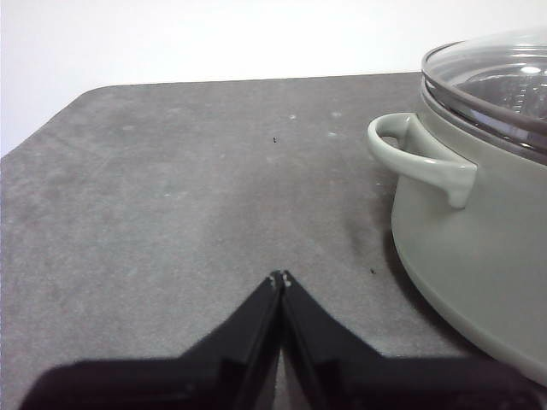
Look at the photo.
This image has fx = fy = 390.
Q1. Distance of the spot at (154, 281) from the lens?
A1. That's 0.298 m.

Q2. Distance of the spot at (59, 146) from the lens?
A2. That's 0.520 m.

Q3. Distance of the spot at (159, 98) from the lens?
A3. That's 0.669 m.

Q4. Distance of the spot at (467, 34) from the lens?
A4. That's 0.708 m.

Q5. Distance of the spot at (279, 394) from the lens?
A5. That's 0.220 m.

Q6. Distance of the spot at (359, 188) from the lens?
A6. That's 0.396 m.

